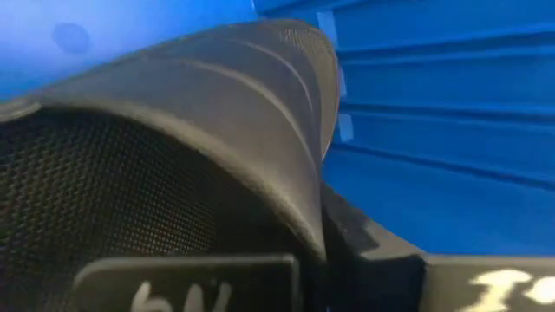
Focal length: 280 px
In terms of distance to the camera, between point [444, 100] and point [531, 55] the larger belongs to point [444, 100].
For point [355, 272] versus point [504, 217], the deeper object is point [504, 217].
Of point [488, 224] and point [126, 295], the one with the larger depth is point [488, 224].
Straight-line distance, point [488, 224] to point [444, 100]: 70 mm.
From where the picture was taken, point [451, 116] is about 137 mm away.
Point [126, 295] and point [531, 55] are 147 mm apart.
Straight-line distance, point [451, 116] to point [355, 272]: 115 mm.
